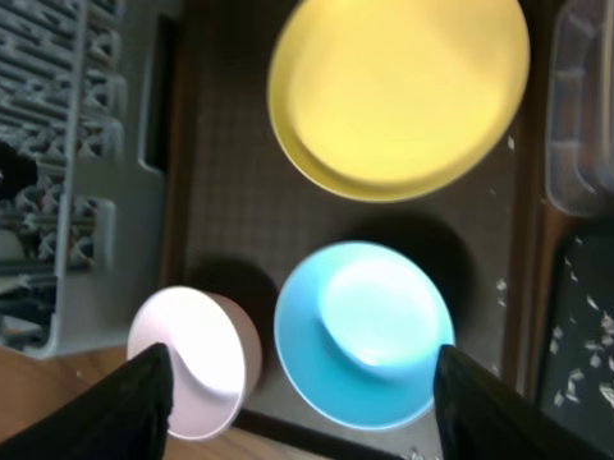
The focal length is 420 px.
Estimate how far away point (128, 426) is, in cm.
6.6
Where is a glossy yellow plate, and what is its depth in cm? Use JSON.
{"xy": [397, 83], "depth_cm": 30.8}
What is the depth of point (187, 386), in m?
0.37
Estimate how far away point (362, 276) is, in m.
0.31
